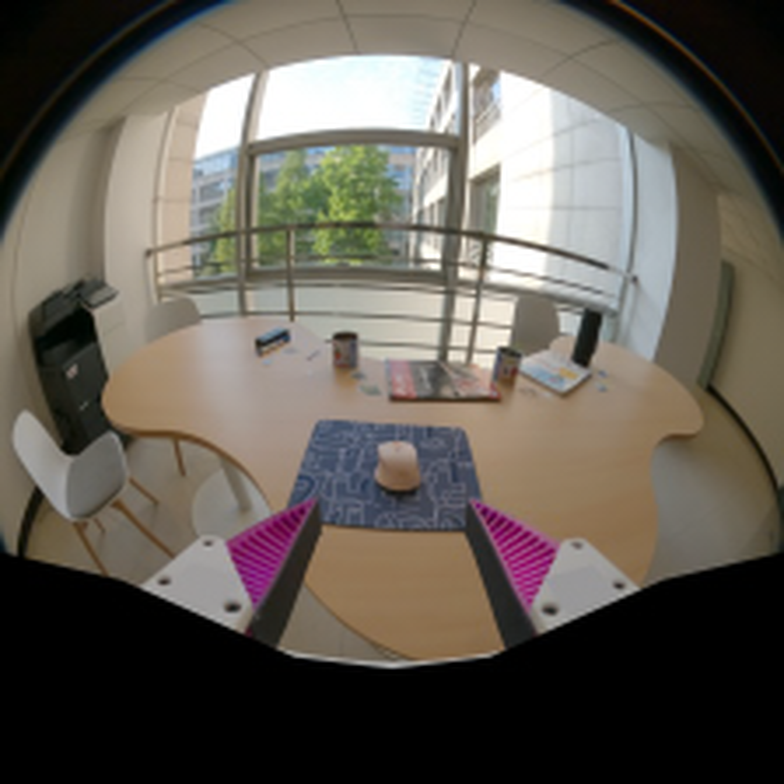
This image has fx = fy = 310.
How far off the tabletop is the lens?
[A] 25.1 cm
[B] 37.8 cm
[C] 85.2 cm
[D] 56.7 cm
[B] 37.8 cm
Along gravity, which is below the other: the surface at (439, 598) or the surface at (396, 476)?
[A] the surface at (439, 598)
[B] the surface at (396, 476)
[A] the surface at (439, 598)
